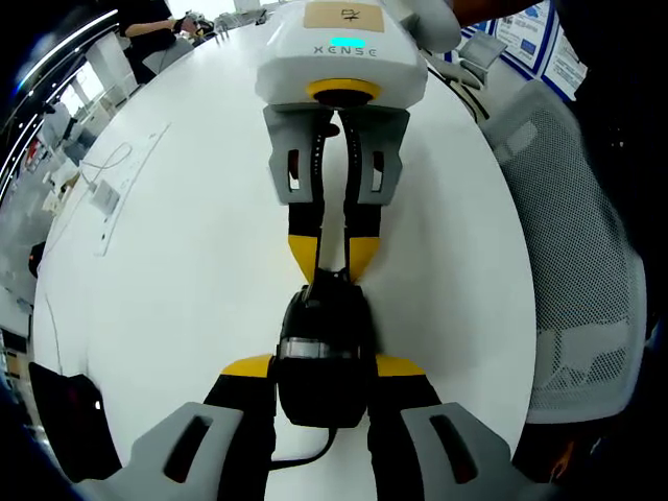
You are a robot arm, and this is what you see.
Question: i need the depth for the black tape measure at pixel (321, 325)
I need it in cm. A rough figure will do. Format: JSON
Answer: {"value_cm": 9}

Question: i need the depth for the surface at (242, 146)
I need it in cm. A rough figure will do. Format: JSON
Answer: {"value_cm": 26}

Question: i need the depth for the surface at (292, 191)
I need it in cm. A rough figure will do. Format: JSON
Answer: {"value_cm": 14}

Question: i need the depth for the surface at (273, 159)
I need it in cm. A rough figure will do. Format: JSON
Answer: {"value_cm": 13}

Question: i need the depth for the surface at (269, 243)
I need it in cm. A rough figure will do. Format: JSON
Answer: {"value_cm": 20}

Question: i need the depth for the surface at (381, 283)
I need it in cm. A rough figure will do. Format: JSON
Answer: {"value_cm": 19}

